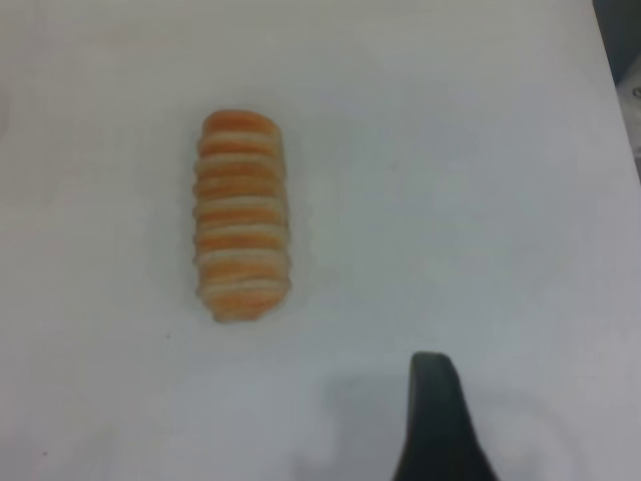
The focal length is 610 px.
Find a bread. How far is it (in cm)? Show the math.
Pixel: (241, 228)
Edges: (236, 110), (245, 320)
Size in pixels = √((245 - 236)² + (320 - 110)²) = 210 px
Physical size ≈ 14.4 cm
Depth = focal length · physical size / size in pixels = 610 · 14.4 / 210 = 41.8 cm
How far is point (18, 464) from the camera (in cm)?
38.5
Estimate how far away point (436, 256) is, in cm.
43.8
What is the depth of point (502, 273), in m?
0.44
